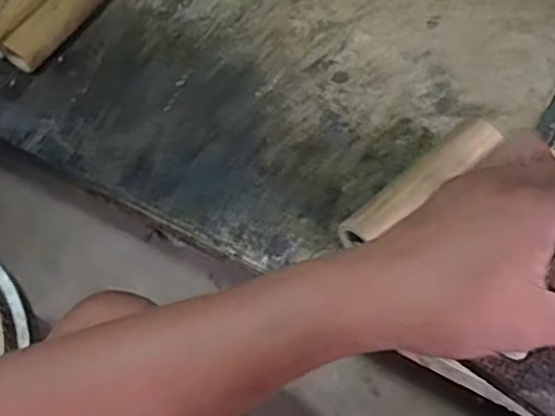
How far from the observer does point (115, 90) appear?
0.771 meters

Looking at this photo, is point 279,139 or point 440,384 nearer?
point 279,139

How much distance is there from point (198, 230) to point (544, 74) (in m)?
0.430

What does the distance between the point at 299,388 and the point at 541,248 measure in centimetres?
83.4

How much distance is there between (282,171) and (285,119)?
0.233 feet

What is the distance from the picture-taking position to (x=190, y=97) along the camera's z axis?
753 millimetres

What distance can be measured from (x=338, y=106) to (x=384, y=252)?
450mm

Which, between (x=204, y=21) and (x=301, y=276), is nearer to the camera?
(x=301, y=276)

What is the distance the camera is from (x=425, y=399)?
1040 millimetres

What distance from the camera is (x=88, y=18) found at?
836mm

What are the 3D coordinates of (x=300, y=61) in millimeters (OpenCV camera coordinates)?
(29, -177, 760)

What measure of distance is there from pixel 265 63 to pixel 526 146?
19.27 inches

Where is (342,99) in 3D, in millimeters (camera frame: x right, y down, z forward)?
(75, -126, 724)

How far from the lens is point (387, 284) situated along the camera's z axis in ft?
0.941

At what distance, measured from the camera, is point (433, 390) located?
1043 mm

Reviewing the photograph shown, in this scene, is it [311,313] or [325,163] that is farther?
[325,163]

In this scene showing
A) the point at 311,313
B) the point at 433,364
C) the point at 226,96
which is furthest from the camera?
the point at 226,96

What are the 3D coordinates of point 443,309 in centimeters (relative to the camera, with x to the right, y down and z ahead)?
(7.4, 4.4, 28.4)

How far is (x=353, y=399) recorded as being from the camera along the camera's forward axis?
3.490 ft

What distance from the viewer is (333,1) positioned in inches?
31.92

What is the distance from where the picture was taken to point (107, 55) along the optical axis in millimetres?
807

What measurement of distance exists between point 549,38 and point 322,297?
60.1 centimetres

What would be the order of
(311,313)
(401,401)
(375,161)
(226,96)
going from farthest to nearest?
(401,401)
(226,96)
(375,161)
(311,313)
